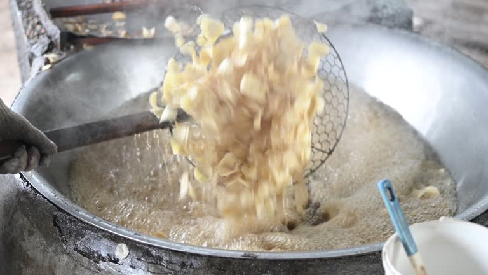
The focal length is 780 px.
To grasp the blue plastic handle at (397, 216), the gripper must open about 0.019 meters.
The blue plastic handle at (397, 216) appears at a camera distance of 1.156 meters.
